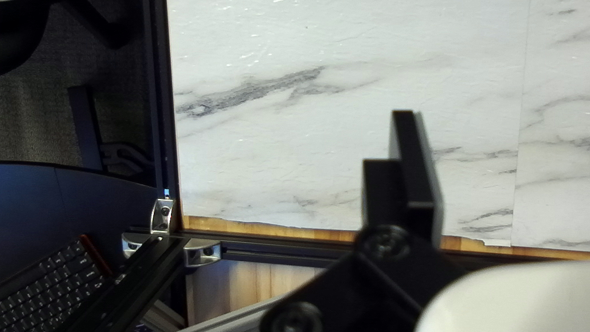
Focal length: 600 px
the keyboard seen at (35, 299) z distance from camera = 0.899 m.
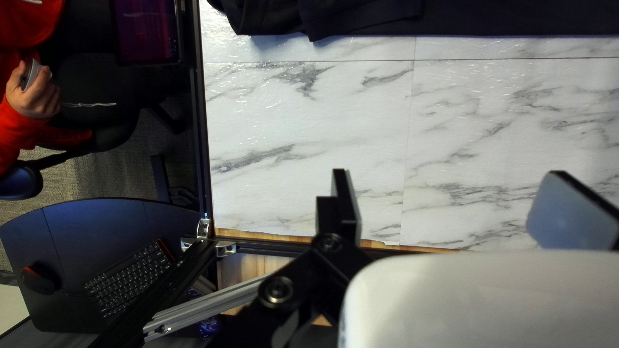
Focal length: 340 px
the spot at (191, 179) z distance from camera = 1.532 m.
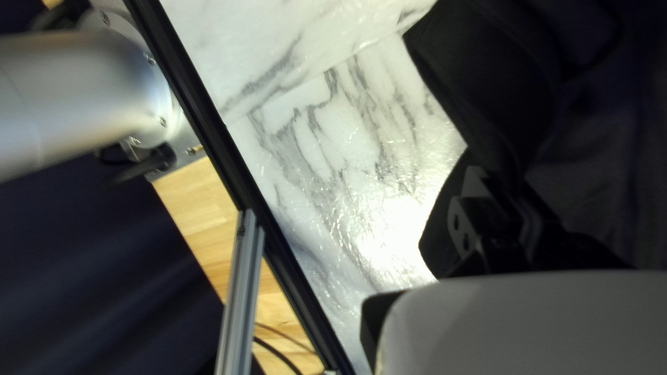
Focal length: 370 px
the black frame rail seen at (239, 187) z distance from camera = 0.339 m.
